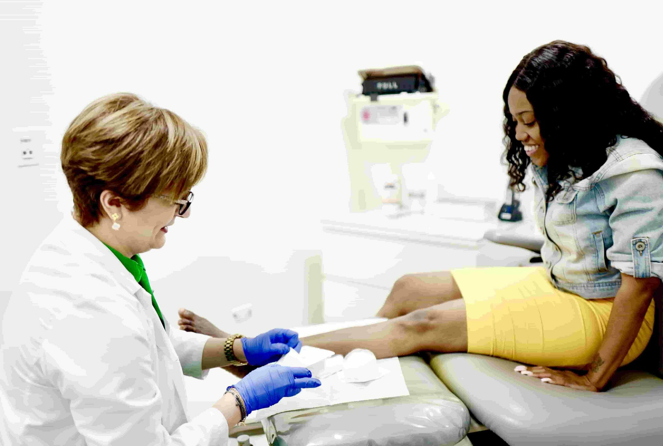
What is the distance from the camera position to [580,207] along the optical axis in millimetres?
1266

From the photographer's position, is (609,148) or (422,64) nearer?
(609,148)

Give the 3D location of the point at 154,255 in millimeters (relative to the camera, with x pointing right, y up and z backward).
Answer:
(-695, -128, -1958)

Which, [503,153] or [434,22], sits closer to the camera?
[503,153]

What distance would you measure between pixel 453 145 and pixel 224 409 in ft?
6.66

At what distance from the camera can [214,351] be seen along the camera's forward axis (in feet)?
4.02

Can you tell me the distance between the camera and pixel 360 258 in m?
2.42

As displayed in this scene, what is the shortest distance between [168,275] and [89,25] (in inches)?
37.6

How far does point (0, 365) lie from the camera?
0.86 meters

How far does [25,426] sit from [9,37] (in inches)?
46.8

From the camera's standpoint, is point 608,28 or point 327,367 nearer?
point 327,367

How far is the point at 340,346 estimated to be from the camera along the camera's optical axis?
134 cm

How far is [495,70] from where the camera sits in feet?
8.06

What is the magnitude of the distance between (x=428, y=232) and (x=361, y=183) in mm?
760

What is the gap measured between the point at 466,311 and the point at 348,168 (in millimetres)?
1611

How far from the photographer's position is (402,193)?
278cm

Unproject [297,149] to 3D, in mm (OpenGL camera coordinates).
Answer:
(-171, 376, -2539)

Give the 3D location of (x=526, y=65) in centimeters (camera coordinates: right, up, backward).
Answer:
(48, 39, -123)

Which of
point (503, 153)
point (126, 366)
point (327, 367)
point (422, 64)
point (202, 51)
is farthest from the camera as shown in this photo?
point (422, 64)

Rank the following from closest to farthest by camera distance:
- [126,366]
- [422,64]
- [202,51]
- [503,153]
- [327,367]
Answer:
1. [126,366]
2. [327,367]
3. [503,153]
4. [202,51]
5. [422,64]

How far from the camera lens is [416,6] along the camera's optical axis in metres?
2.58

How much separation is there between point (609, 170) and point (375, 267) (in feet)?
4.35

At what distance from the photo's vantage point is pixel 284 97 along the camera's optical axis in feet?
7.98
